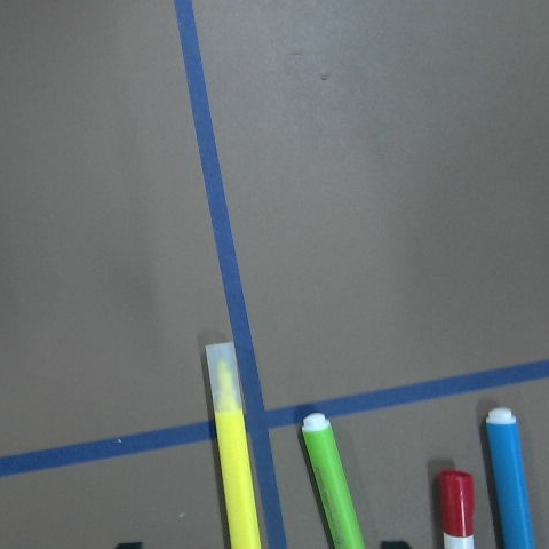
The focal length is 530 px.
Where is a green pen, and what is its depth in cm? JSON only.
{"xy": [319, 439], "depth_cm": 28.0}
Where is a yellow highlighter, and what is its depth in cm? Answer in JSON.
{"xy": [220, 353], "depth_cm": 29.3}
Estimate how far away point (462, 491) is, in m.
0.282
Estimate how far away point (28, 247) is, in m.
0.291
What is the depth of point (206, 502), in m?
0.286
